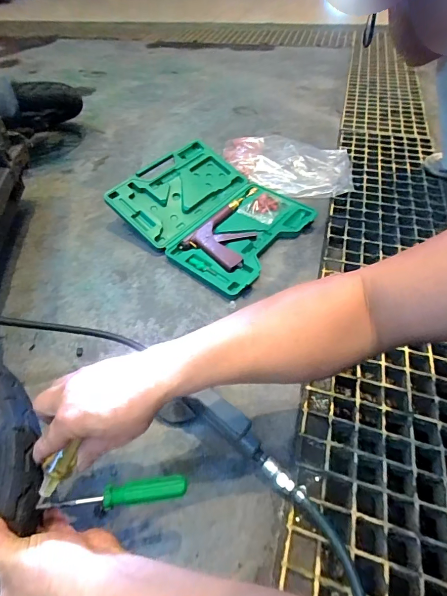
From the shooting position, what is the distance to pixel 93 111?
1295 millimetres

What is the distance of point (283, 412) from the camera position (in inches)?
23.31

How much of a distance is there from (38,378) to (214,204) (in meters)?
0.547

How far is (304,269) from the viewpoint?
0.775 meters

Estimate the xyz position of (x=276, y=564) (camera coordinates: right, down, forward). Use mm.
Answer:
(63, 315, 483)

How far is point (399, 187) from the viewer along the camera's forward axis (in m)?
0.959

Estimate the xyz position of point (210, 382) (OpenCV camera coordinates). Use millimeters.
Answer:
(-12, 74, 340)

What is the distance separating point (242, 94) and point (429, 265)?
1327 mm

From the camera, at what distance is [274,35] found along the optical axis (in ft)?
6.851

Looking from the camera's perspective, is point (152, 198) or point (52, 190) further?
point (52, 190)

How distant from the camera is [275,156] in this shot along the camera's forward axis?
3.319 feet

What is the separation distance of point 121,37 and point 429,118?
193.9cm

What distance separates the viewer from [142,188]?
0.836 metres

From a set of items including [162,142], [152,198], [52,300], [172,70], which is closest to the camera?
[52,300]

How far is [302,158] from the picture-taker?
1.009 m

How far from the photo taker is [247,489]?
1.735 feet

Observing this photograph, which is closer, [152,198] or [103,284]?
[103,284]

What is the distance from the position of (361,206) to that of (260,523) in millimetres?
728

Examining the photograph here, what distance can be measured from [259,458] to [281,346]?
0.257 metres

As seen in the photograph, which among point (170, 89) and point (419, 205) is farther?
point (170, 89)

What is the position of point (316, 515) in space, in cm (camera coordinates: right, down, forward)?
(11.7, 27.1, 50.3)

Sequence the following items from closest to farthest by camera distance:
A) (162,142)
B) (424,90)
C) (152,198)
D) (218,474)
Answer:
(218,474) < (152,198) < (162,142) < (424,90)

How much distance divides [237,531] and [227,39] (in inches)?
103.10
